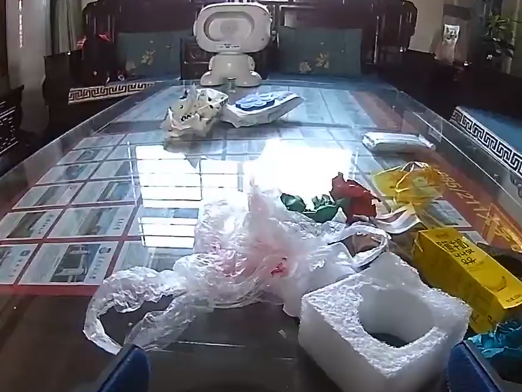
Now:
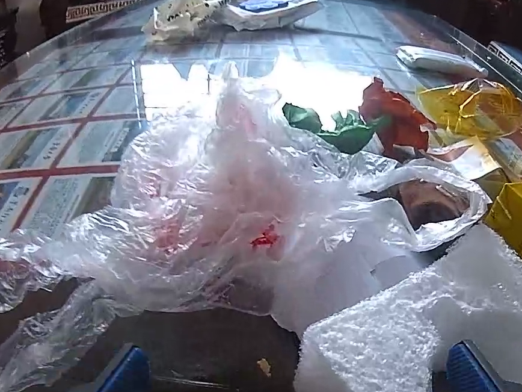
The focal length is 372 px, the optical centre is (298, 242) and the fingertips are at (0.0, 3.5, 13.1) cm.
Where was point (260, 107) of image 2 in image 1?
[270, 200]
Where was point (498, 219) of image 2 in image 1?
[416, 252]
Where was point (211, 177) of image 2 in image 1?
[247, 239]
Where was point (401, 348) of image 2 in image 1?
[345, 302]
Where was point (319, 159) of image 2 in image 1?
[304, 226]
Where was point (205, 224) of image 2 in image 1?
[248, 262]
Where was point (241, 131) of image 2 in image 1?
[262, 214]
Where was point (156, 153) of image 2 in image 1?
[214, 226]
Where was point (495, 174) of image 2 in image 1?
[417, 226]
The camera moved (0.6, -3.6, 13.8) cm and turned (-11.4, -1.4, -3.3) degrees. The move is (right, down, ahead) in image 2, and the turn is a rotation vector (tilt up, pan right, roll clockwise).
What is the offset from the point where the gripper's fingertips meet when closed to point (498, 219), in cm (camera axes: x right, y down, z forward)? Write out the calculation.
Same point in image 1: (416, 252)
Lens distortion: too large to triangulate
Depth ≈ 19.0 cm
Right of the camera ≈ 11.4 cm
Down from the camera ≈ -1.3 cm
Offset = (right, down, depth) - fingertips = (11.4, -1.3, 19.0) - (0.0, 3.5, 13.1) = (11.4, -4.8, 5.9) cm
Between the fingers? no
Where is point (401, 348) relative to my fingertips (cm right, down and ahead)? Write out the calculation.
Same point in image 1: (345, 302)
Lens distortion: small
With the camera's turn undone = (345, 302) rotated by (11.4, 1.4, 3.3) degrees = (352, 230)
Shift in y = 230 - 348 = -118 px
Pixels from centre = 230 - 242 = -12 px
Depth = (focal length · move down - pixels from centre · move ahead) / shift = (372 · (-3.6) - (-12) · 13.8) / (-118) = (-1339.2 - (-165.6)) / (-118) = -1173.6 / (-118) = 9.9 cm
Right of the camera ≈ 2.9 cm
Down from the camera ≈ 3.0 cm
Offset = (right, down, depth) - fingertips = (2.9, 3.0, 9.9) - (0.0, 3.5, 13.1) = (2.9, -0.5, -3.2) cm
Between the fingers? maybe
